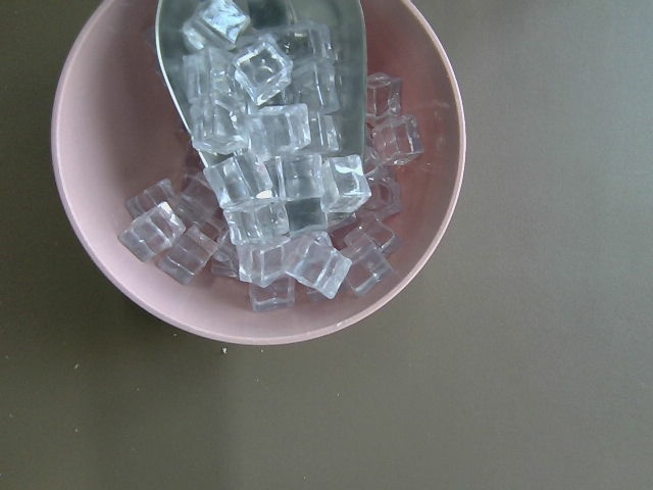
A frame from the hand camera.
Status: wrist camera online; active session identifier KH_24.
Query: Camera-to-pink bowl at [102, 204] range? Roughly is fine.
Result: The pink bowl at [102, 204] sits about 248 mm away.
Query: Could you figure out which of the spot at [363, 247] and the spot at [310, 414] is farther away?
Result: Looks like the spot at [310, 414].
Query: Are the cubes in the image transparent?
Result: Yes, the cubes are transparent.
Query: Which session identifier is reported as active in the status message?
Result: KH_24
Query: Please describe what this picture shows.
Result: The picture shows a pink bowl containing clear, ice-like cubes and a metal scoop, resting on a plain grayish-brown surface.
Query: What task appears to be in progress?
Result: Scooping clear cubes
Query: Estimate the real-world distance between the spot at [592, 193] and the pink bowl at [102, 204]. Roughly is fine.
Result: Around 324 mm.
